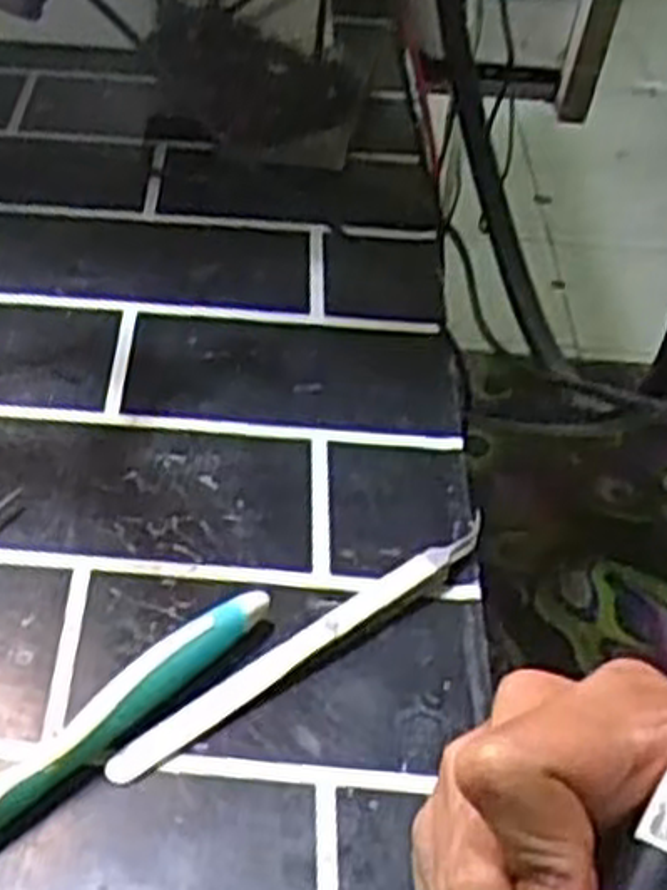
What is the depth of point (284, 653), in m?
0.350
